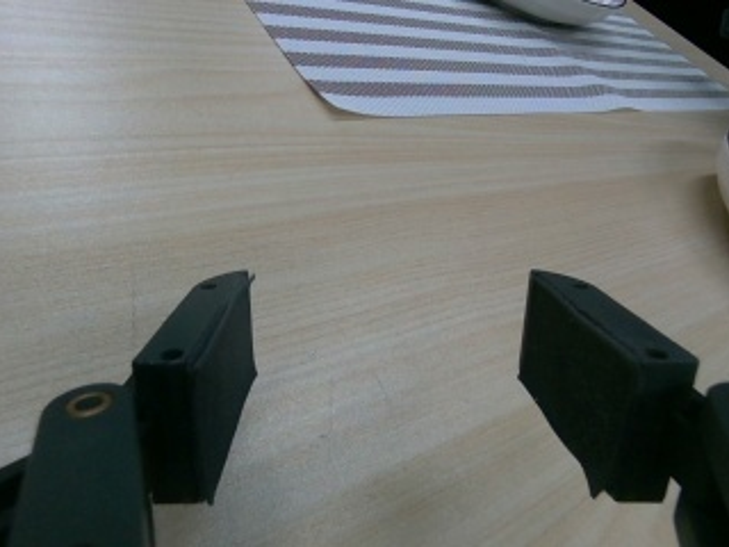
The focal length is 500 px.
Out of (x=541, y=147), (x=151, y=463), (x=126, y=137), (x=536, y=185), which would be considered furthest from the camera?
(x=541, y=147)

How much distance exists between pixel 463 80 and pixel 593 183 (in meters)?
0.087

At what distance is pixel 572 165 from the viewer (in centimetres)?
25.3

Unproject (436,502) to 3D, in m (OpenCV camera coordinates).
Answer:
(0.017, 0.054, 0.117)

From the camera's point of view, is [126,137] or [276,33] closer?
[126,137]

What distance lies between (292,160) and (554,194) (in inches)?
4.85

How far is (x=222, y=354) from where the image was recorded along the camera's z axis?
0.078m

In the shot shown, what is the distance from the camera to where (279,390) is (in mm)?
120

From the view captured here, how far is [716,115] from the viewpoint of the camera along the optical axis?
39.6 cm

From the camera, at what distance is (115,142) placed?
152 mm

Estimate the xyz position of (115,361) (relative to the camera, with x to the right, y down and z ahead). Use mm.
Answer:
(-57, 20, 111)

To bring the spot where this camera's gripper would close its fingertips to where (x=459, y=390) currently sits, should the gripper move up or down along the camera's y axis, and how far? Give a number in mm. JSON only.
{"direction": "down", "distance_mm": 25}

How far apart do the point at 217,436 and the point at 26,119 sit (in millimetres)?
127

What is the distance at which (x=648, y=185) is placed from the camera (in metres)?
0.270

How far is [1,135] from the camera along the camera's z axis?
138mm

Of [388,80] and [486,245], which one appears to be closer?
[486,245]

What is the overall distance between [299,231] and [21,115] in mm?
91

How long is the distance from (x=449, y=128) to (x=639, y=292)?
108 millimetres

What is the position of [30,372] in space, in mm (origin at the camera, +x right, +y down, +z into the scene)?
(-71, 21, 103)

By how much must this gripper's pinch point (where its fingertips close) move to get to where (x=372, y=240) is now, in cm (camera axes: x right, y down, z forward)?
(-0.4, -1.9, 5.2)

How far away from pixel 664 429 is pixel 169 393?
69mm

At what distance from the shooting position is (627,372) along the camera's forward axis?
70 mm

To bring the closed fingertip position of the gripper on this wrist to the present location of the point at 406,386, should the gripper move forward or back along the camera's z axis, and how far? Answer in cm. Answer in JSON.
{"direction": "forward", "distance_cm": 2.1}

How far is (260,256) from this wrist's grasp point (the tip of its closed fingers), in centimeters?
5.0

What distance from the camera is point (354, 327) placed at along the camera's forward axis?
0.141 meters

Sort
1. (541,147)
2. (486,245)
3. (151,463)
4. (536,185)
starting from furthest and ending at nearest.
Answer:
(541,147), (536,185), (486,245), (151,463)

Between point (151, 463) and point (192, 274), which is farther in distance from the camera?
point (192, 274)
